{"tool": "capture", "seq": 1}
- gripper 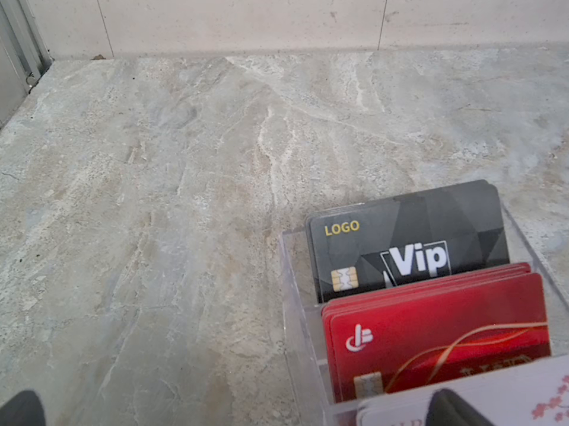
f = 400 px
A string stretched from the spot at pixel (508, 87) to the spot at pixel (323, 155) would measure 18.5 centimetres.
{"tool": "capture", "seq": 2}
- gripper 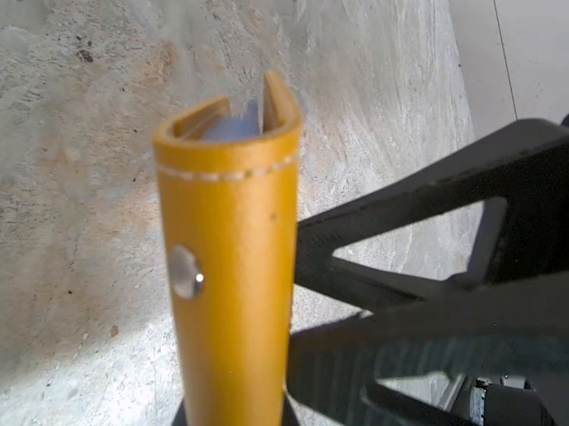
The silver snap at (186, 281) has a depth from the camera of 5.1 centimetres.
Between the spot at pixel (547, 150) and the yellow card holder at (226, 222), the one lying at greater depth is the spot at pixel (547, 150).
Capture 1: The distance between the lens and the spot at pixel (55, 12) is 40.7 centimetres.
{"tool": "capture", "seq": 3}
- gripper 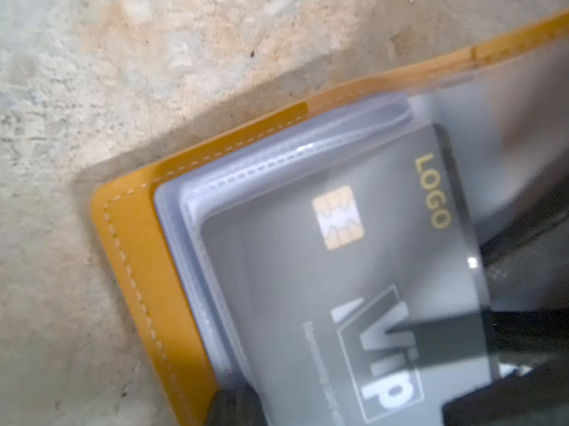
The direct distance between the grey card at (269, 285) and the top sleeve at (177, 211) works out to 2.4 centimetres.
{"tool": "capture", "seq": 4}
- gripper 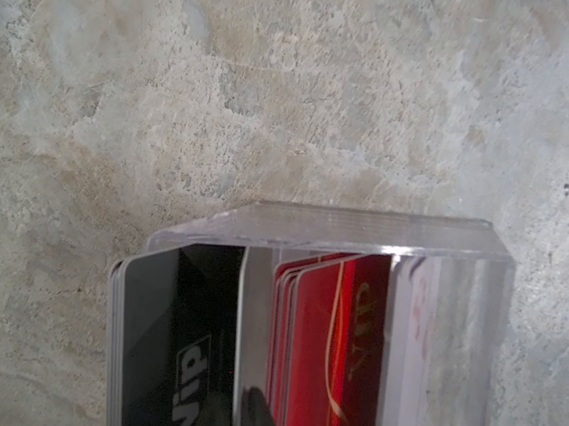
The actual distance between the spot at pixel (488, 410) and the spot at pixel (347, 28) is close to 15.3 centimetres.
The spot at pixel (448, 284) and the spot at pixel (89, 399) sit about 16.2 centimetres from each other.
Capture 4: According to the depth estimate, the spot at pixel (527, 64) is 15.8 centimetres from the camera.
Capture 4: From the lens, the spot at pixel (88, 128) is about 16.1 centimetres away.
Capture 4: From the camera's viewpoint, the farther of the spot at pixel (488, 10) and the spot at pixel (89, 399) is the spot at pixel (89, 399).
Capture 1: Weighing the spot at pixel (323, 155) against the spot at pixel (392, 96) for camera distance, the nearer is the spot at pixel (323, 155).
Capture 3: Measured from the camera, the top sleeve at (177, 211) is 7.9 centimetres away.
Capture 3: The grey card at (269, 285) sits 8.4 centimetres from the camera.
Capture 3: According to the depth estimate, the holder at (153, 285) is 8.2 centimetres from the camera.
